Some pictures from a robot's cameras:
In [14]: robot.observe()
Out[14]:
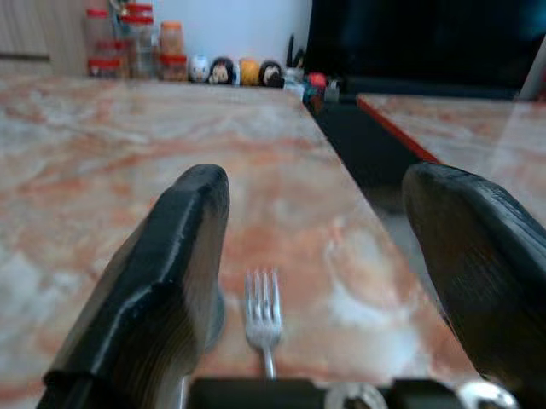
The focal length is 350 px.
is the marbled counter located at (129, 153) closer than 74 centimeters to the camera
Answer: Yes
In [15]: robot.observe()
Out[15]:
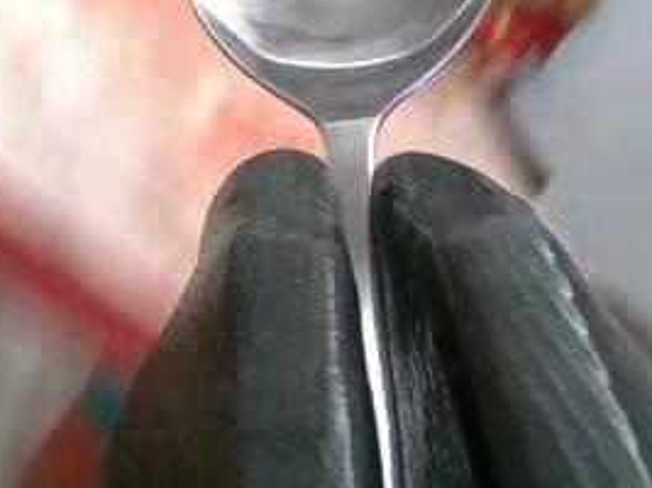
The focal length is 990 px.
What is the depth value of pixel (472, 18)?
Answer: 12.6 centimeters
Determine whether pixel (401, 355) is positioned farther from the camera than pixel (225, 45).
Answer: No
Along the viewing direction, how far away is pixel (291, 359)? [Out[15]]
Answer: 6.2 centimeters
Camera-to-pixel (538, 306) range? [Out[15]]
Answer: 6.9 centimeters
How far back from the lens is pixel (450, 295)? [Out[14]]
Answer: 7.8 centimeters
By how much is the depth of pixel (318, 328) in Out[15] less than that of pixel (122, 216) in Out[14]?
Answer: 25.2 centimeters
